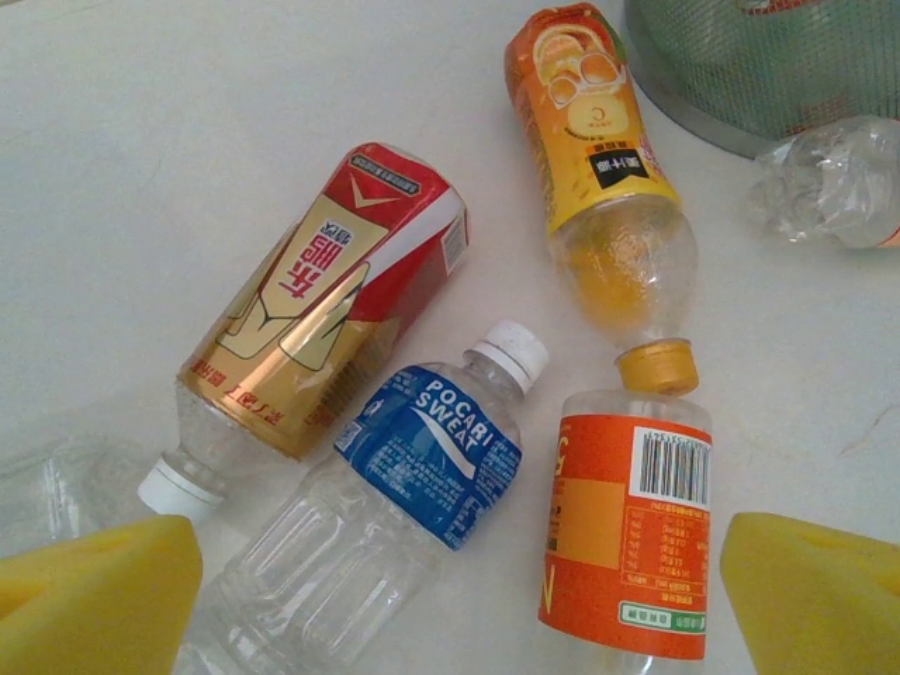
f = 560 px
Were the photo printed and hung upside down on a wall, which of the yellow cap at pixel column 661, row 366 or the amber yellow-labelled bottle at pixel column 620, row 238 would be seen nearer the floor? the amber yellow-labelled bottle
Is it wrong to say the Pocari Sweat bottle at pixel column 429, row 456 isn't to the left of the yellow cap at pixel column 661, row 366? yes
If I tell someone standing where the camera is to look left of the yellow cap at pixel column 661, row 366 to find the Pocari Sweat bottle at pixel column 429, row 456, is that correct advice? yes
